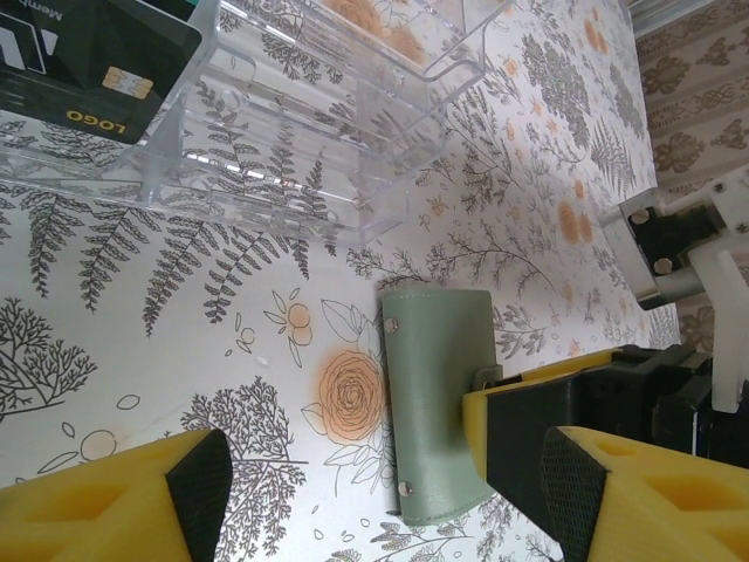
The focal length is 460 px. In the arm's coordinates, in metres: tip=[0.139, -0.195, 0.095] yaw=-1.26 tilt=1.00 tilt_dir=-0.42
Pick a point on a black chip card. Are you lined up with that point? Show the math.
Black chip card: at (100, 64)
Spot straight below the gripper: (201, 427)
Offset right in the picture: about -0.049 m
Offset up in the picture: about 0.095 m
Picture right, in the arm's axes = (cos(yaw), sin(yaw)) = (cos(-1.26), sin(-1.26)) = (0.306, -0.952)
Picture up, in the arm's axes = (-sin(yaw), cos(yaw)) = (0.952, 0.306)
Move = offset right * picture right + offset up * picture up = -0.049 * (0.306, -0.952) + 0.095 * (0.952, 0.306) = (0.075, 0.076) m
Target = tip + move = (0.139, -0.195) + (0.075, 0.076) = (0.214, -0.119) m
Length of the move = sqrt(0.075^2 + 0.076^2) = 0.107 m
Lined up (within 0.02 m)? 0.107 >= 0.02, so no
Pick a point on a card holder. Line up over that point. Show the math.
Card holder: at (439, 398)
Spot straight below the gripper: (201, 427)
Offset right in the picture: about 0.103 m
Offset up in the picture: about 0.008 m
Picture right, in the arm's axes = (cos(yaw), sin(yaw)) = (cos(-1.26), sin(-1.26)) = (0.306, -0.952)
Picture up, in the arm's axes = (-sin(yaw), cos(yaw)) = (0.952, 0.306)
Move = offset right * picture right + offset up * picture up = 0.103 * (0.306, -0.952) + 0.008 * (0.952, 0.306) = (0.039, -0.096) m
Target = tip + move = (0.139, -0.195) + (0.039, -0.096) = (0.178, -0.291) m
Length of the move = sqrt(0.039^2 + (-0.096)^2) = 0.104 m
Already lined up (within 0.02 m)? 0.104 >= 0.02, so no
